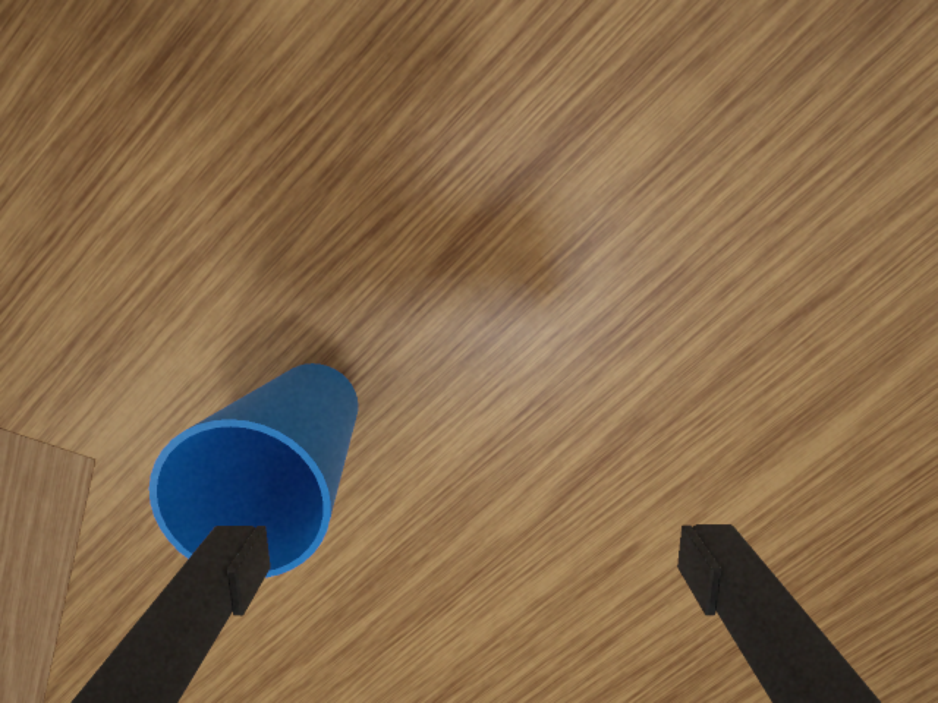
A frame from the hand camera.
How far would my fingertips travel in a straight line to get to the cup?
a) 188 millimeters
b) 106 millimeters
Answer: a
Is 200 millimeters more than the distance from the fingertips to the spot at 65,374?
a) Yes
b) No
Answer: b
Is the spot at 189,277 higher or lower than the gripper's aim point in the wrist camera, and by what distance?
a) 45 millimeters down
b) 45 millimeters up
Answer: b
